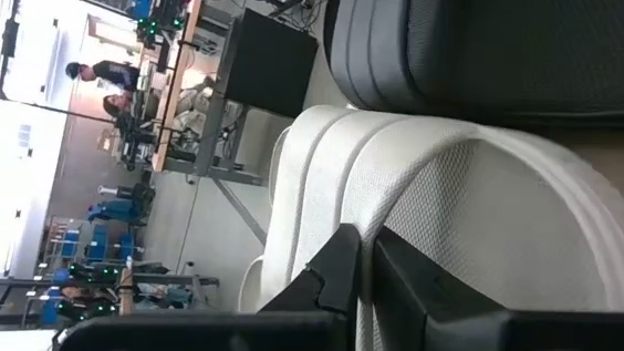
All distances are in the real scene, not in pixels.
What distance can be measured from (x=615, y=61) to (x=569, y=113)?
1.6cm

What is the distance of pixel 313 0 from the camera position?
2.75 meters

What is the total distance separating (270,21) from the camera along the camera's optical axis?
2384 mm

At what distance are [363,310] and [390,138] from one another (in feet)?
0.17

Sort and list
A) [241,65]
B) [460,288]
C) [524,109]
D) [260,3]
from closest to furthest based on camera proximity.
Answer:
[460,288] → [524,109] → [241,65] → [260,3]

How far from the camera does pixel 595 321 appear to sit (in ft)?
0.11

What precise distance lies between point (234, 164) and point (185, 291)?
4.326 feet

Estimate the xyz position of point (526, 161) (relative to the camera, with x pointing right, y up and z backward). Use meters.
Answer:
(0.060, 0.004, -0.097)

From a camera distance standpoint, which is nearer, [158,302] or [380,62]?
[380,62]

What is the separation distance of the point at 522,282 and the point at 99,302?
3668 mm

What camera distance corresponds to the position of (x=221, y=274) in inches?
131.87

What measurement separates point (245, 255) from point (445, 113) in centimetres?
299.7

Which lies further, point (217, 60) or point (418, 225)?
point (217, 60)

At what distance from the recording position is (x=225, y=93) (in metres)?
2.36

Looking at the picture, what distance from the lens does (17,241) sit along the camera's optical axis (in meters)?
4.27

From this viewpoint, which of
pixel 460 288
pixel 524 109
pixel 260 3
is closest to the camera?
pixel 460 288

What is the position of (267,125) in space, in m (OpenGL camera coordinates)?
(-0.371, 0.417, -3.029)

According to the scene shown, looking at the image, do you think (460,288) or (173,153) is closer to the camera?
(460,288)

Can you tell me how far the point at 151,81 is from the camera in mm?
2735

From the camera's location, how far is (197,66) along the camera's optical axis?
2736mm

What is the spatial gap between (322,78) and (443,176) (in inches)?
95.99

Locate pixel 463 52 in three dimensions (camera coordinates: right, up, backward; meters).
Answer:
(0.049, 0.039, -0.113)

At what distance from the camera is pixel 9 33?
2.76m
